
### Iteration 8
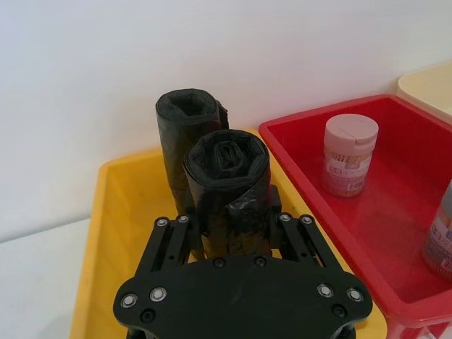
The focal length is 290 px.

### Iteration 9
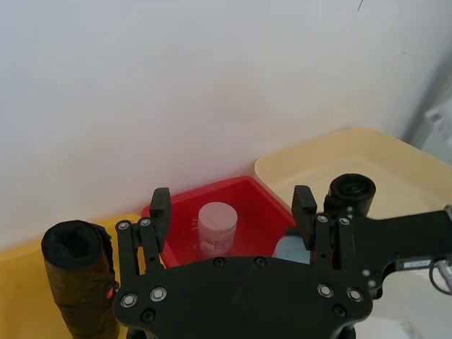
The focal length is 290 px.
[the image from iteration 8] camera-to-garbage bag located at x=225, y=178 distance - 15 cm.

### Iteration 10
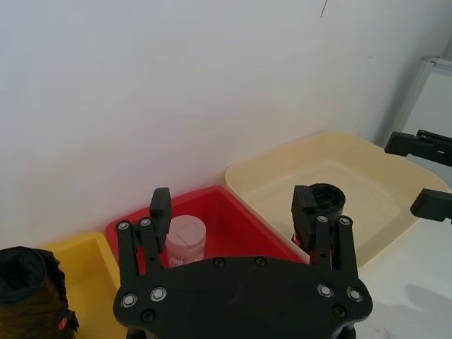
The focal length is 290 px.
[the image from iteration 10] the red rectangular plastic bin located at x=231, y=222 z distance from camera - 44 cm.
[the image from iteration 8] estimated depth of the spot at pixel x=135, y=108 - 30 cm.
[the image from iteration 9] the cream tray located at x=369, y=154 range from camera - 68 cm.
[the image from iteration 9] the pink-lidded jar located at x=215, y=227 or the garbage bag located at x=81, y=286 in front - The garbage bag.
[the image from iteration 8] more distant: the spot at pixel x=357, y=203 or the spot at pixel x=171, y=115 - The spot at pixel x=357, y=203.
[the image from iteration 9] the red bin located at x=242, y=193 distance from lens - 47 cm.
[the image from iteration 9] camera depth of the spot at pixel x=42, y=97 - 25 cm.
